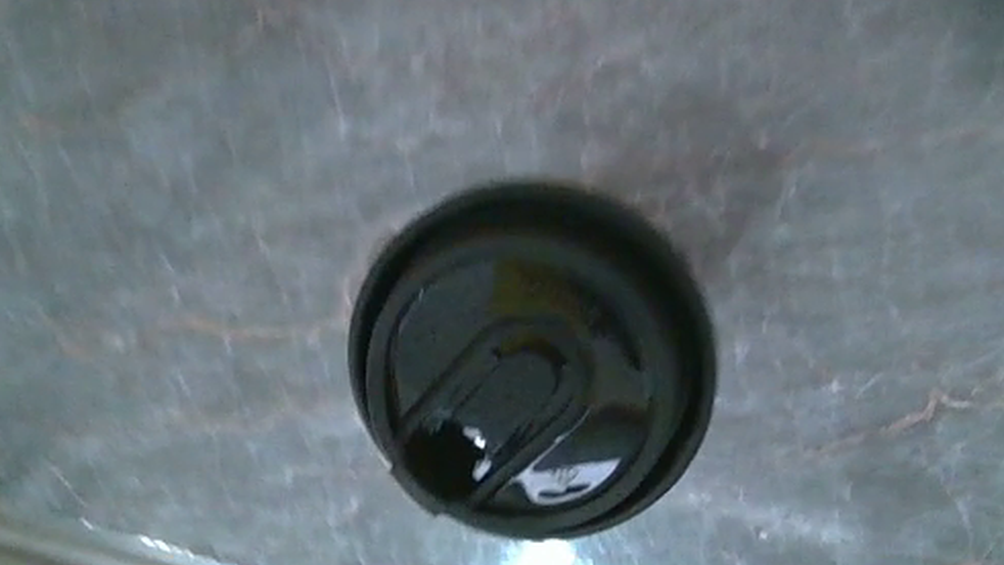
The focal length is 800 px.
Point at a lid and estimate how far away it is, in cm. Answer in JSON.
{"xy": [534, 375], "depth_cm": 18.2}
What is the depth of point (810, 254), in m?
0.281
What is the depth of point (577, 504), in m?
0.186
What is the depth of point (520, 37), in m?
0.290
